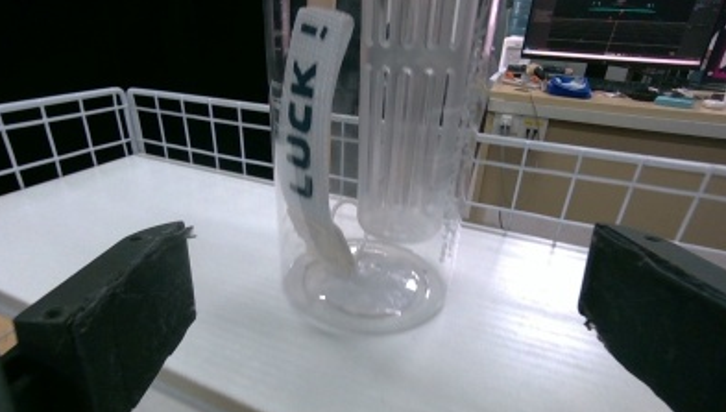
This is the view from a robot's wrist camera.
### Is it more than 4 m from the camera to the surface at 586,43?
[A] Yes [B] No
B

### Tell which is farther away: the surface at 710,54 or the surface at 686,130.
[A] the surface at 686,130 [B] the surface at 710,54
B

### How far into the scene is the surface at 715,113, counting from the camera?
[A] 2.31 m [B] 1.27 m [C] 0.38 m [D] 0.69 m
B

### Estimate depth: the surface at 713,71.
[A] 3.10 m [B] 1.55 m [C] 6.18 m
B

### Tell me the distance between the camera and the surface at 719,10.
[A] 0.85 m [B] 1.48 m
B

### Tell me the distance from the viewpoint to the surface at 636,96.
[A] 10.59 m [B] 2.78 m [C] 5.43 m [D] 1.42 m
D

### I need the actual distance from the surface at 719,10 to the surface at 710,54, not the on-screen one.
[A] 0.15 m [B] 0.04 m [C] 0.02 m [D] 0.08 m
A

